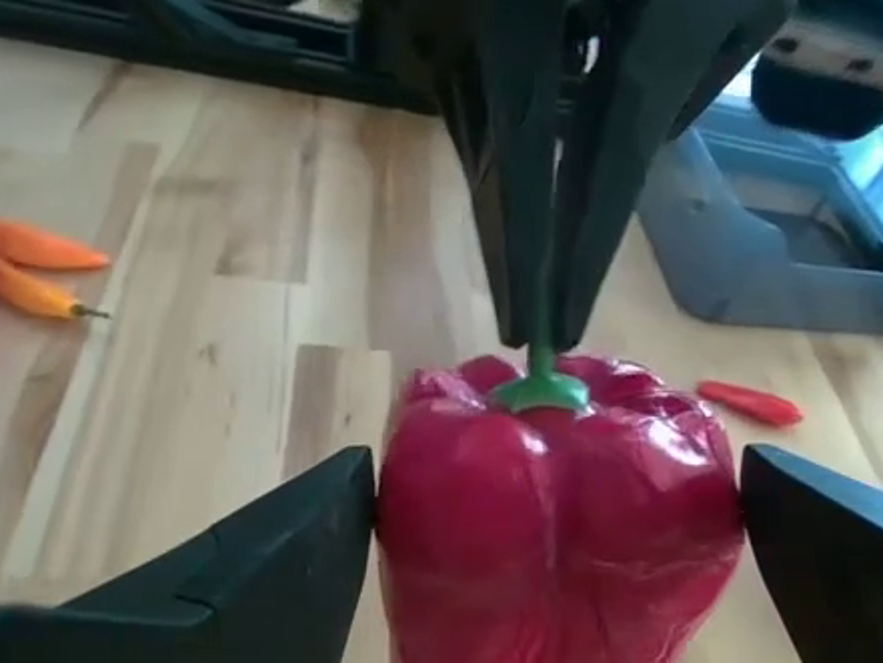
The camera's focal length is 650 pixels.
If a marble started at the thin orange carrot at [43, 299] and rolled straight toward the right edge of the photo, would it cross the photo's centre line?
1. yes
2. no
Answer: 1
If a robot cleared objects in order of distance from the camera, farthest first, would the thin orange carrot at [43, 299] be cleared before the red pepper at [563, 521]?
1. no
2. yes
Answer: 2
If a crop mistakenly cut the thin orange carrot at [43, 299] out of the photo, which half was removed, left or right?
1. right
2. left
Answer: 2
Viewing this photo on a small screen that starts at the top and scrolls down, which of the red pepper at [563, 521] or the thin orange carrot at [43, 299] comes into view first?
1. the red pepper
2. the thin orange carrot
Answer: 2
